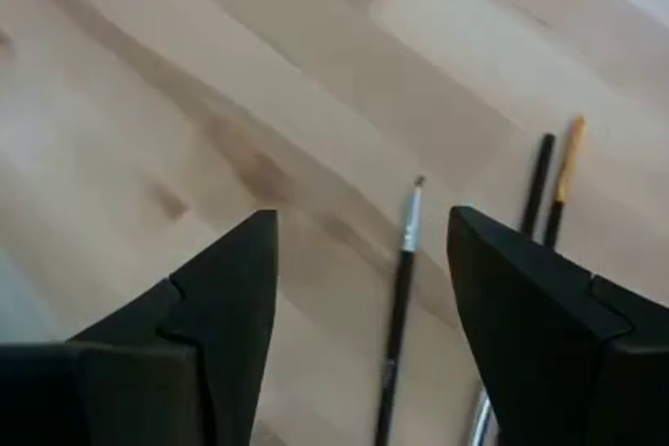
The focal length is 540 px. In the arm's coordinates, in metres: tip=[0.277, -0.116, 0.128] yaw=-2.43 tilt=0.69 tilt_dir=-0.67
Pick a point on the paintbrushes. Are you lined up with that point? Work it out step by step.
Paintbrushes: pixel (400, 299)
Where the gripper would land if it went straight down: (394, 285)
Error right in the picture ≈ 0.003 m
Error up in the picture ≈ -0.006 m
Picture right, in the arm's axes = (cos(yaw), sin(yaw)) = (cos(-2.43), sin(-2.43)) = (-0.757, -0.653)
Picture up, in the arm's axes = (-sin(yaw), cos(yaw)) = (0.653, -0.757)
Move = error right × picture right + error up × picture up = 0.003 × (-0.757, -0.653) + (-0.006) × (0.653, -0.757) = (-0.006, 0.003) m
Goal = tip + move = (0.277, -0.116) + (-0.006, 0.003) = (0.271, -0.113) m
Distance to move = √((-0.006)² + 0.003²) = 0.007 m
Lined up (within 0.02 m)? 0.007 < 0.02, so yes
